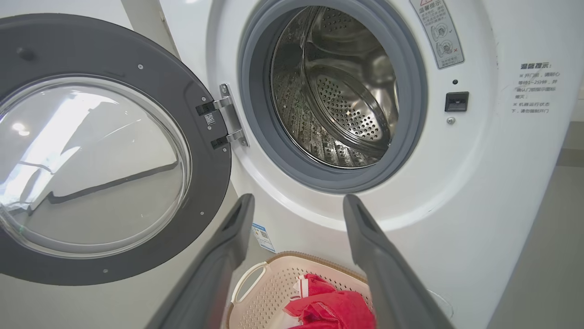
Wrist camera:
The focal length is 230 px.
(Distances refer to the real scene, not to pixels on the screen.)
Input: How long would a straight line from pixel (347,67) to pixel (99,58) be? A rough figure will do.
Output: approx. 0.50 m
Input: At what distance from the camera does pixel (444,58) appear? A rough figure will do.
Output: approx. 0.22 m
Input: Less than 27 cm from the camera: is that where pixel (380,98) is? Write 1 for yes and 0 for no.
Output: 0
